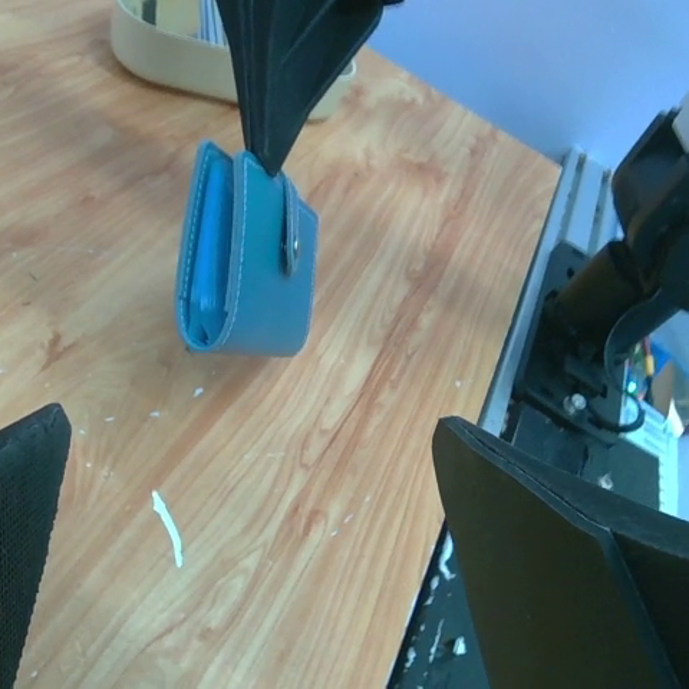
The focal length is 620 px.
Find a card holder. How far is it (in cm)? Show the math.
Pixel: (244, 280)
Edge pixels: (240, 353), (253, 157)
Size in the image = √((253 - 240)² + (353 - 157)²) = 196 px
Physical size ≈ 7.1 cm
Distance from the camera = focal length × physical size / size in the image = 620 × 7.1 / 196 = 22.5 cm
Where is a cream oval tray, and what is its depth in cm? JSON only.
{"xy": [177, 61], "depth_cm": 43.6}
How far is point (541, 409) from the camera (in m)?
0.382
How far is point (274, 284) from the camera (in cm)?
24.5
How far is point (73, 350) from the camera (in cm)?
29.6
